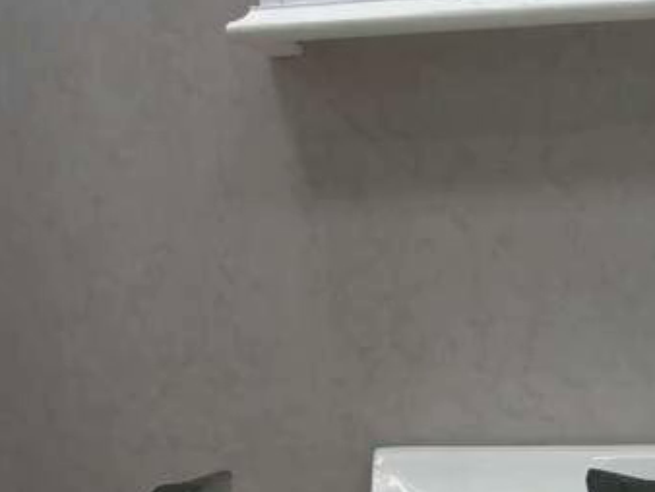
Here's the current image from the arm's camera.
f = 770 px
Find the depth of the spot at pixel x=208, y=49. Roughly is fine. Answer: I'd say 70 cm.
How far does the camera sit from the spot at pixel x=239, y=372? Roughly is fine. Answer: 74 cm.
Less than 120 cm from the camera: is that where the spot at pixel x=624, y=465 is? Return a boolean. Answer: True
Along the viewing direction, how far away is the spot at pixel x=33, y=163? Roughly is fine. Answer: It's about 74 cm away.
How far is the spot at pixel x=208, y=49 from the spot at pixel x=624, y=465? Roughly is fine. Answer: Close to 53 cm.
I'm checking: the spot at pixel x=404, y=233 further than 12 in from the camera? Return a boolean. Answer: True
